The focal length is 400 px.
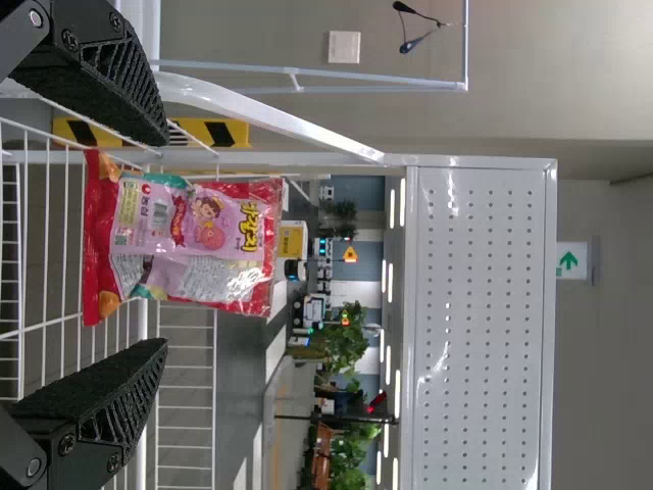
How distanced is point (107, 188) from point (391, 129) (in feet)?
4.186

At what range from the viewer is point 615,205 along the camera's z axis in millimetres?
2311

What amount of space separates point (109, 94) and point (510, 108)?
1.649 metres

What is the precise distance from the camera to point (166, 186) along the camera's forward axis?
439mm

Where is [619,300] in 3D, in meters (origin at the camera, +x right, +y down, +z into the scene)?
(1.691, 0.343, 2.281)

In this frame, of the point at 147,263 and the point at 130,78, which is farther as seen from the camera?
the point at 147,263

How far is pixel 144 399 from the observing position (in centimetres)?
11.7

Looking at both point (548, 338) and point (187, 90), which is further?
point (548, 338)

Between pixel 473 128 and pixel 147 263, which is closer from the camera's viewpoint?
pixel 147 263

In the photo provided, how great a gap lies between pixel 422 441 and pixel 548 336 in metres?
0.210

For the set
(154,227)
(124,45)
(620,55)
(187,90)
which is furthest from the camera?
(620,55)

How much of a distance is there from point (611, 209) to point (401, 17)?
1725mm

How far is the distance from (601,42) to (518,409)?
1.565 m

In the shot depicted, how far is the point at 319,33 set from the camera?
1.532 meters

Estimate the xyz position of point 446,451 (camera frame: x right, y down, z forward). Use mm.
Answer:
(156, 273, 514)

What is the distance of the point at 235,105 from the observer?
307mm

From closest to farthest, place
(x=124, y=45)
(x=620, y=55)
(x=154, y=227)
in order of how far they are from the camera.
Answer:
(x=124, y=45)
(x=154, y=227)
(x=620, y=55)

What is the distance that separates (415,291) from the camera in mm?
514

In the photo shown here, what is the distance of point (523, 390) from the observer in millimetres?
512

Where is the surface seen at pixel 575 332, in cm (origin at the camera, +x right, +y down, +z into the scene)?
(147.9, 54.0, 234.8)

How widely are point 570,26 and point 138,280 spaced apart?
1.748m

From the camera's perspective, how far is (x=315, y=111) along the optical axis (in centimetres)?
153.9

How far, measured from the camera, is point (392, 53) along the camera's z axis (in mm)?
1517
